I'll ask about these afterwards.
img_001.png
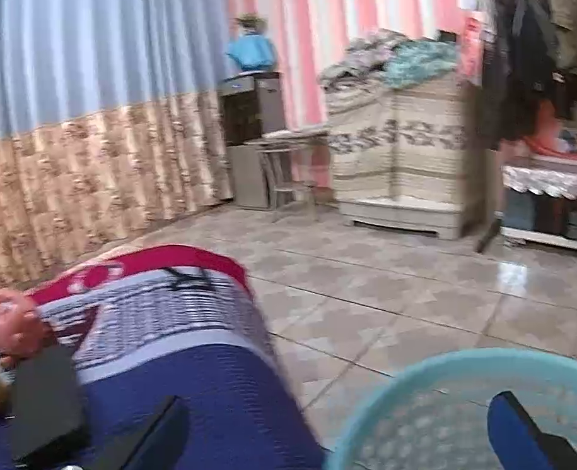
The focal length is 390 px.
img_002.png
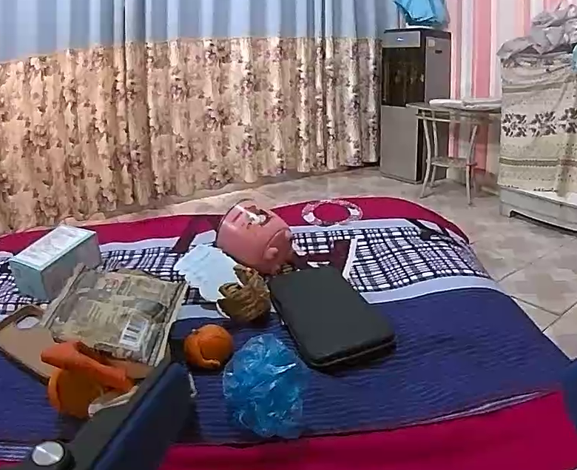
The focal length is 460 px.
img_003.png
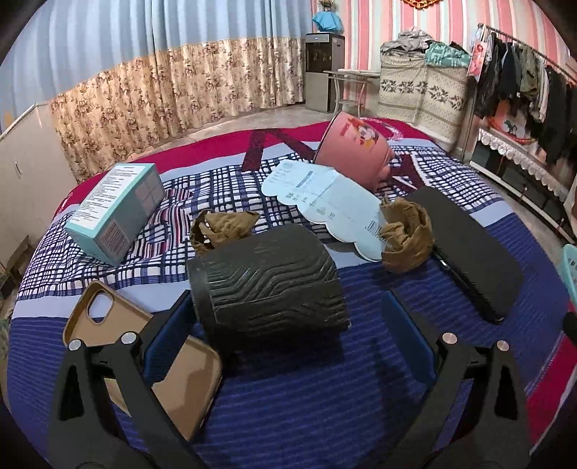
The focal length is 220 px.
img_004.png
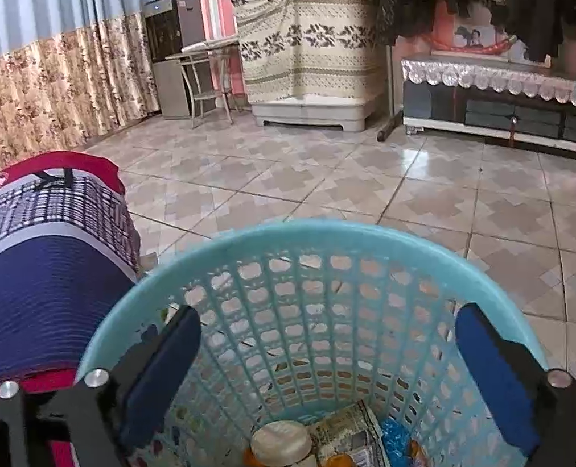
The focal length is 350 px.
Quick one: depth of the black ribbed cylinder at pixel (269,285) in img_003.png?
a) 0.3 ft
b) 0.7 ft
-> a
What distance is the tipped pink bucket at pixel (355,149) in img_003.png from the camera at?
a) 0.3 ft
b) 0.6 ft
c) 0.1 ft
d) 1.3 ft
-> b
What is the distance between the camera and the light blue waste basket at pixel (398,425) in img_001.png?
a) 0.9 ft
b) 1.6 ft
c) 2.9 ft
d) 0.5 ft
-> a
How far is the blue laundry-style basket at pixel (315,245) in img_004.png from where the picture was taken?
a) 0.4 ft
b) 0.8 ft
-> b
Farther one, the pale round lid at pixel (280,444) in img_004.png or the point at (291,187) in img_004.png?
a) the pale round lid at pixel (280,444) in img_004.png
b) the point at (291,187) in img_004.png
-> b
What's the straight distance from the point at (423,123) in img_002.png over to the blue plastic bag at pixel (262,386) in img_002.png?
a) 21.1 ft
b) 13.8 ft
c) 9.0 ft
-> c
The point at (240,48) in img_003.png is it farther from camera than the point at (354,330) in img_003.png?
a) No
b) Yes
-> b
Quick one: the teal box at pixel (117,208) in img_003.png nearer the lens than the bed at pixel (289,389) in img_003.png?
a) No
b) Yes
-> a
